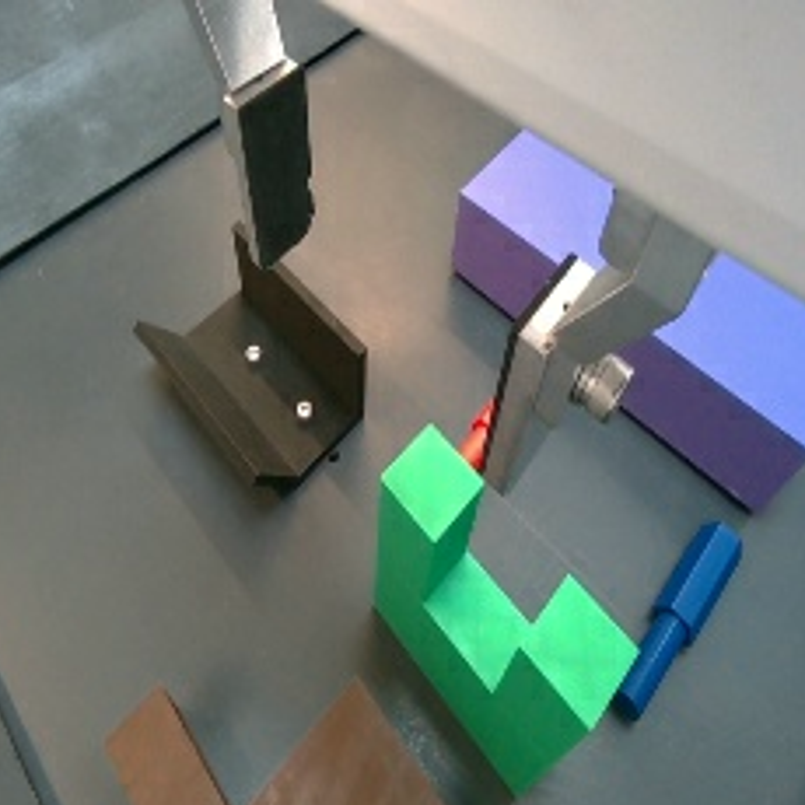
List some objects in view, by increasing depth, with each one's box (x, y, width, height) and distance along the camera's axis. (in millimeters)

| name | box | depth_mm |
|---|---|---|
| green block | [374, 427, 263, 367] | 200 |
| blue cylindrical peg | [616, 522, 126, 199] | 287 |
| red object | [458, 402, 36, 70] | 321 |
| black metal bracket | [133, 224, 235, 266] | 360 |

